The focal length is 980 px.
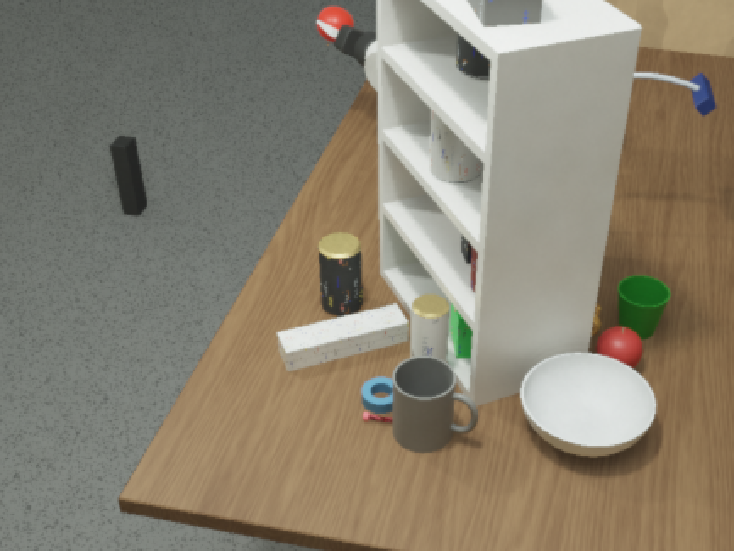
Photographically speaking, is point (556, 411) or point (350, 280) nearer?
point (556, 411)

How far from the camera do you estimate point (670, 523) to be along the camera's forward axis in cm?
122.0

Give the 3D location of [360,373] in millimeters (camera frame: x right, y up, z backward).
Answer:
(-10, -146, -1458)

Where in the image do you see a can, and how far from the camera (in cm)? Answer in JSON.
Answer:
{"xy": [429, 326], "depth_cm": 136.4}

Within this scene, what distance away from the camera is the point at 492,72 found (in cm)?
109.7

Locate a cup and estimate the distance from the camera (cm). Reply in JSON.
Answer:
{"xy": [641, 294], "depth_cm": 152.7}

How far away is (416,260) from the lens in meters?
1.651

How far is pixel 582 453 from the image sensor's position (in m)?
1.269

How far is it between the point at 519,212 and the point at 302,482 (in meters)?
0.451

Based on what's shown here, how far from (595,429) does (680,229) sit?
557mm

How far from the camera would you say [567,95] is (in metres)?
1.142

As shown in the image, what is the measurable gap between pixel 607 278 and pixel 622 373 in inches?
11.54

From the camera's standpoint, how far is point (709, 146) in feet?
6.522

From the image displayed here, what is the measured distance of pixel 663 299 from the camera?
149.5 cm

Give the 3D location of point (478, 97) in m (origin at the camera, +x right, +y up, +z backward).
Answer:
(0.146, 0.230, -1.277)

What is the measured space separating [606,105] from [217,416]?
26.61 inches

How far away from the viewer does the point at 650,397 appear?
4.354 feet

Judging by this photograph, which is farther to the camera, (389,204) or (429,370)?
(389,204)
